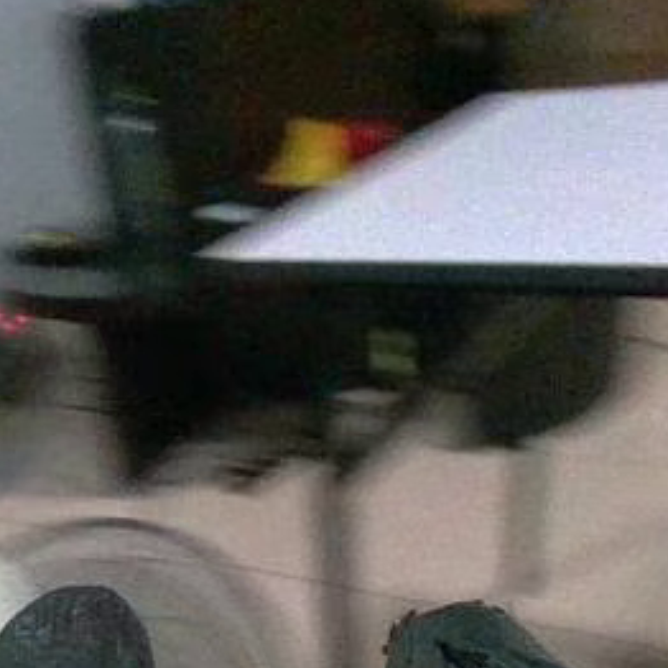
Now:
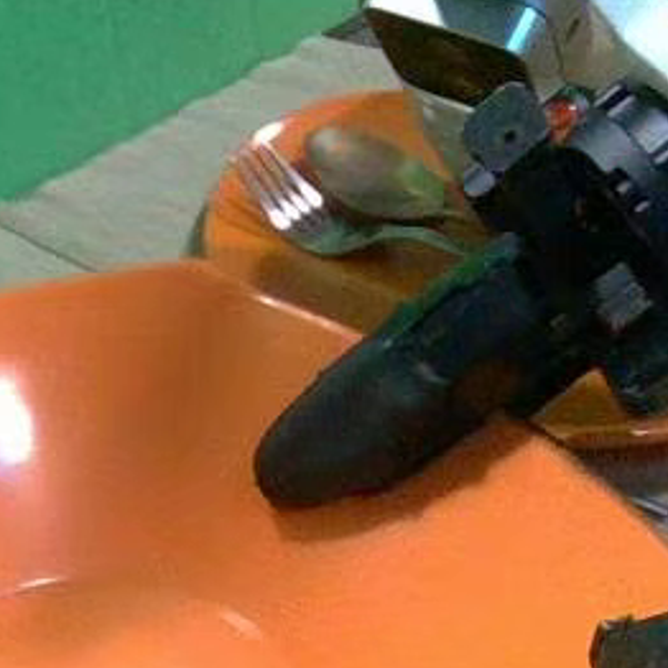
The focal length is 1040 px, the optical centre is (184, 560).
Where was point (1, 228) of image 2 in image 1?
out of view
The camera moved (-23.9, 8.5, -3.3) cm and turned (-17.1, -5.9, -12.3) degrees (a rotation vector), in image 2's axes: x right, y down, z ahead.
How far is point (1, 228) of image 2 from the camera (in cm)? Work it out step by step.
Same point in image 1: out of view, so can't triangulate
Estimated depth ≈ 41.2 cm
